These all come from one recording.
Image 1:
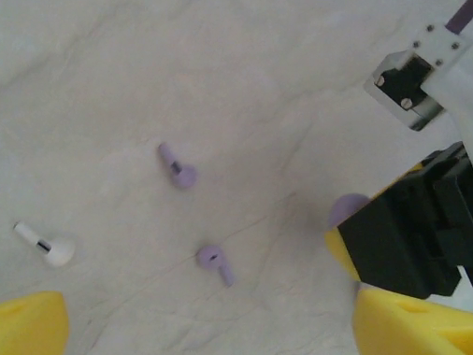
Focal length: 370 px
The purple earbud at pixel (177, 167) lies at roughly 0.23 meters from the camera.
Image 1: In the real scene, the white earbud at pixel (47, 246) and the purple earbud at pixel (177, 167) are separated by 0.09 meters, point to point.
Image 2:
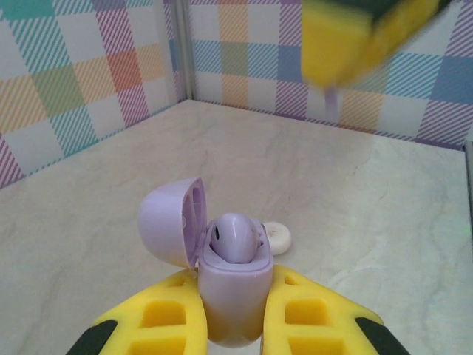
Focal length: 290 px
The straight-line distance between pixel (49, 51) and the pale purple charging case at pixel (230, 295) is 0.66 meters.
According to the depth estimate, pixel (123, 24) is 0.68 meters from the camera.
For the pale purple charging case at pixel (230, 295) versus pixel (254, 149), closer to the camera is the pale purple charging case at pixel (230, 295).
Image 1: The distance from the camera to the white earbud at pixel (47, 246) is 0.18 meters.
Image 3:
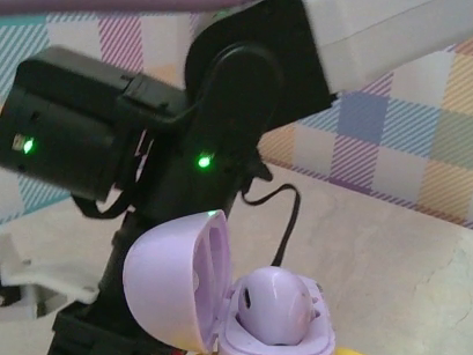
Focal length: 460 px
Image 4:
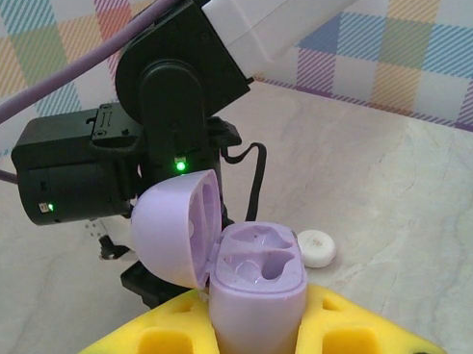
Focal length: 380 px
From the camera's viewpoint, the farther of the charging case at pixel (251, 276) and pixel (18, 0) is pixel (18, 0).
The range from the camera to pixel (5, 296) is 0.40 meters.
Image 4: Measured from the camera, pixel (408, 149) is 0.62 meters away.
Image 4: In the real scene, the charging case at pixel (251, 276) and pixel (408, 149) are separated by 0.62 meters, point to point.
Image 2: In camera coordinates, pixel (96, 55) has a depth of 0.64 meters.
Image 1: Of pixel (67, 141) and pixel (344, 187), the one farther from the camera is pixel (344, 187).
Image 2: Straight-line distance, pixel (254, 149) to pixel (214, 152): 0.08 meters.
